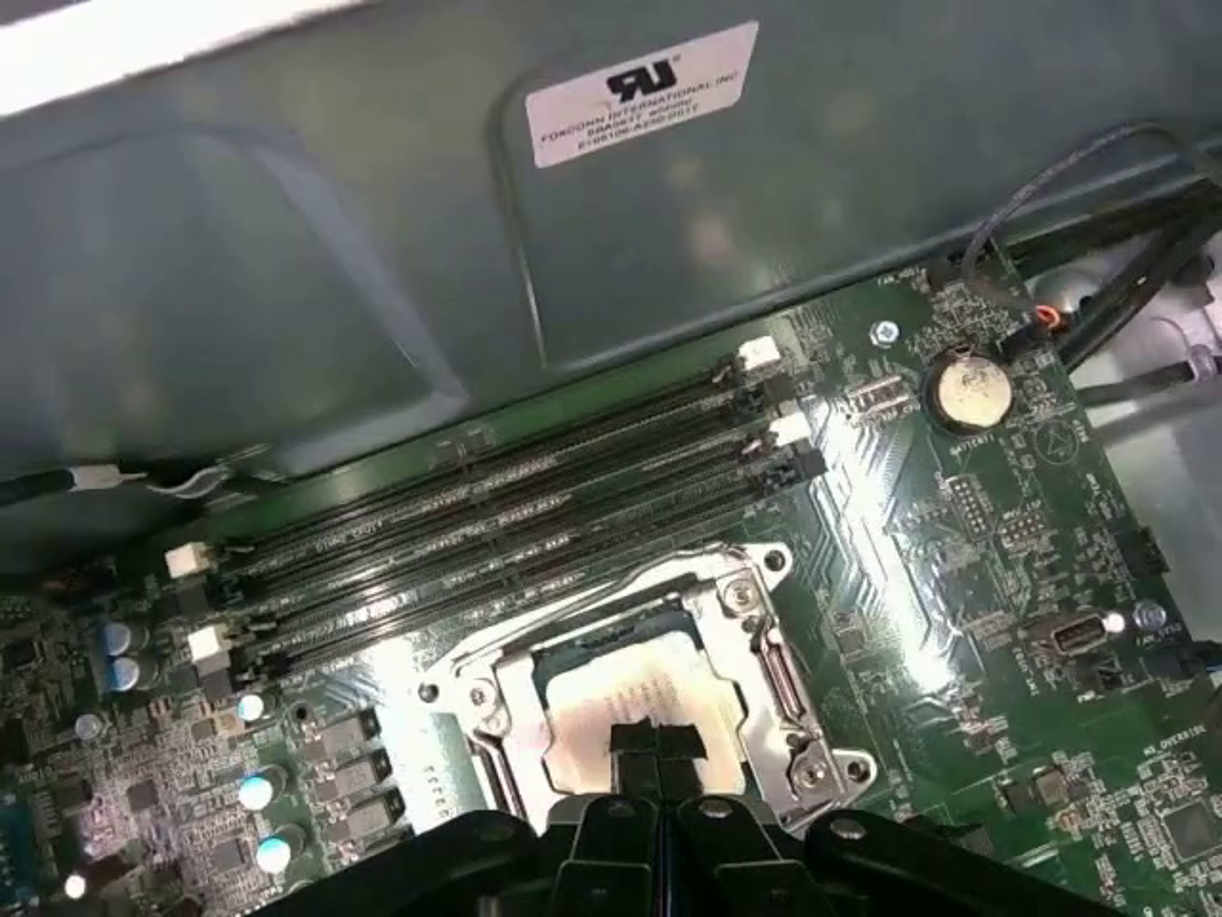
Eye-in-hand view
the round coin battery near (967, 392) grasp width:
23 millimetres
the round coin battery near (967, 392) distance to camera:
201 millimetres
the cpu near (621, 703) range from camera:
186 millimetres
